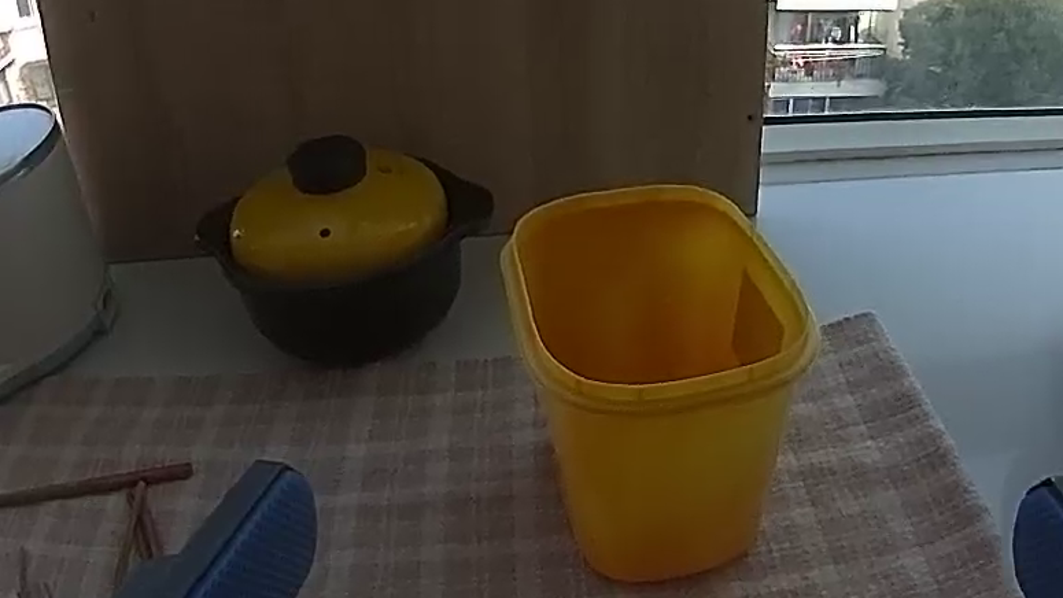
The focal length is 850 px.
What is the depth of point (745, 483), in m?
0.349
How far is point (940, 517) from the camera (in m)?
0.411
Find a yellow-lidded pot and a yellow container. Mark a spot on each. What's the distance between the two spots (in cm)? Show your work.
Yellow-lidded pot: at (349, 207), depth: about 48.5 cm
Yellow container: at (668, 338), depth: about 44.9 cm
Difference in the image plane: about 20.4 cm
Depth difference = 48.5 - 44.9 = 3.6 cm
Straight-line distance = sqrt(difference in the image plane^2 + depth difference^2) = sqrt(20.4^2 + 3.6^2) = 20.7 cm
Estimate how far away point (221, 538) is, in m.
0.086
